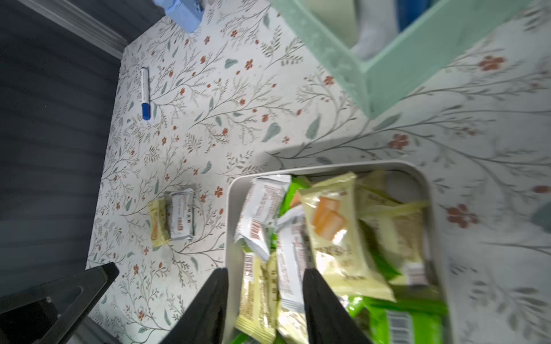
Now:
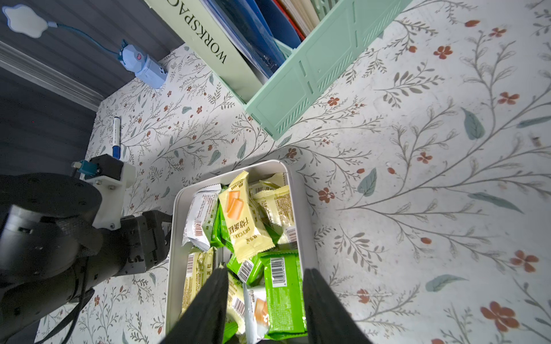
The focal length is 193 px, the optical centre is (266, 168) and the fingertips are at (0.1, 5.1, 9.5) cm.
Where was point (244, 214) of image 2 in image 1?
[345, 238]
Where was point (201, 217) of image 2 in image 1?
[261, 215]
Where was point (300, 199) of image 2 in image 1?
[435, 227]
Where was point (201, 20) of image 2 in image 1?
out of view
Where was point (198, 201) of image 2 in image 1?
[258, 192]
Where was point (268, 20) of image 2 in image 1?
out of view
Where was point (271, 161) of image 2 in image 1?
[393, 162]
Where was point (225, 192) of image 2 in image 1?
[311, 196]
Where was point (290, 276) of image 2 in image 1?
[420, 343]
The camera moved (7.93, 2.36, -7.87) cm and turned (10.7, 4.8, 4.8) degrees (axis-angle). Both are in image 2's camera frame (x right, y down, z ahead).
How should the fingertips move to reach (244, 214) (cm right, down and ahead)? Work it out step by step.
Same point in image 1: (345, 238)
Lens distortion: small
Corrected for the turn = (345, 238) rotated by (-10.7, -4.8, -4.8) degrees = (340, 272)
Shift in x = 340 - 244 = 96 px
Pixels from centre = 340 - 266 = 74 px
Depth = (focal length * move right - pixels from centre * move ahead) / shift = (193 * 7.93 - 74 * (-7.87)) / 96 = (1530.49 - (-582.38)) / 96 = 2112.87 / 96 = 22.0 cm
Right of the camera ≈ -2.6 cm
Down from the camera ≈ 4.9 cm
Offset = (right, down, depth) - fingertips = (-2.6, 4.9, 22.0) - (0.1, 5.1, 9.5) = (-2.7, -0.2, 12.5) cm
If I closed now, would that point be between the fingertips? no
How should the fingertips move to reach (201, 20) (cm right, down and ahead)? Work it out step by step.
Same point in image 1: out of view, so can't triangulate
Depth ≈ 22.1 cm
Right of the camera ≈ -7.5 cm
Down from the camera ≈ -15.8 cm
Offset = (right, down, depth) - fingertips = (-7.5, -15.8, 22.1) - (0.1, 5.1, 9.5) = (-7.6, -20.9, 12.6) cm
If I closed now, would that point be between the fingertips? no
